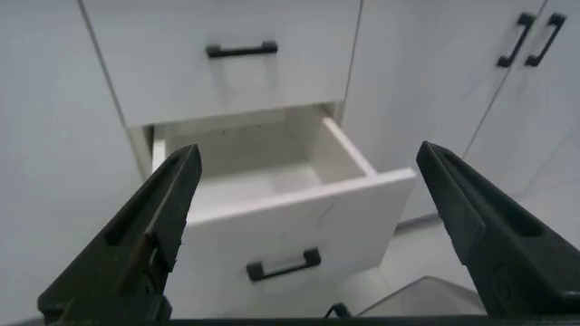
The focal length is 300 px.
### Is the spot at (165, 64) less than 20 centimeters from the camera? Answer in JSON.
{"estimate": false}

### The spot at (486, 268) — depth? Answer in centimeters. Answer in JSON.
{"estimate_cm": 8.3}

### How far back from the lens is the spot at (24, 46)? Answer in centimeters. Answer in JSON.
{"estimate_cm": 34.5}

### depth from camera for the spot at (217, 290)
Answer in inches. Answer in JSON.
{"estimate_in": 15.8}

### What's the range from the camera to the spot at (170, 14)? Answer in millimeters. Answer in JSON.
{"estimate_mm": 374}

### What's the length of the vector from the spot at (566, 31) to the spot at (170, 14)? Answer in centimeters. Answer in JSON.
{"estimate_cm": 79.8}

